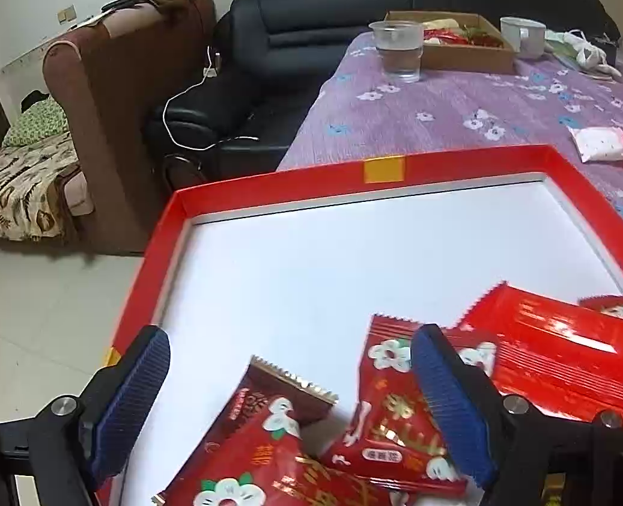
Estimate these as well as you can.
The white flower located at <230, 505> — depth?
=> About 7.5 cm.
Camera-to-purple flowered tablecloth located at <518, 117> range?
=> I'd say 32.2 cm.
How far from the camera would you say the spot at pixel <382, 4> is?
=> Somewhere near 123.2 cm.
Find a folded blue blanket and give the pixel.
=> I can't find the folded blue blanket in this picture.
